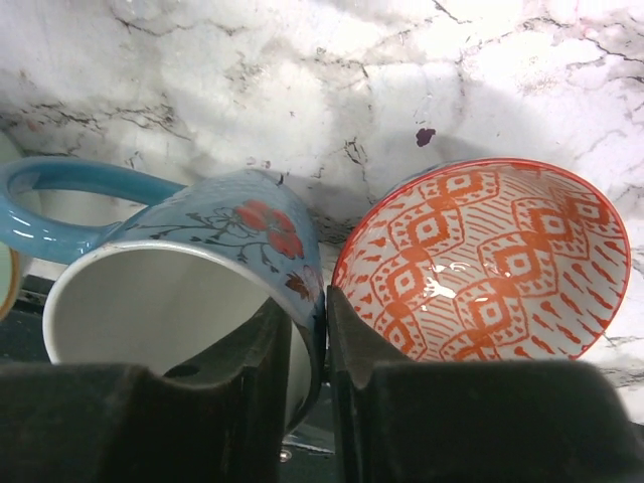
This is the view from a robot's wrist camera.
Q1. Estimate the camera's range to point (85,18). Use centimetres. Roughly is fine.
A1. 17 centimetres

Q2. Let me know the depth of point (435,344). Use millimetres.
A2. 204 millimetres

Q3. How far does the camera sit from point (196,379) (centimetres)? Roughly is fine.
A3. 7 centimetres

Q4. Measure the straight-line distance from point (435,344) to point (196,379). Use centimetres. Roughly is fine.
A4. 16 centimetres

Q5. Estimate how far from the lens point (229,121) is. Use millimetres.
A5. 184 millimetres

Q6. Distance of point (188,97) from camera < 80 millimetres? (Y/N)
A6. N

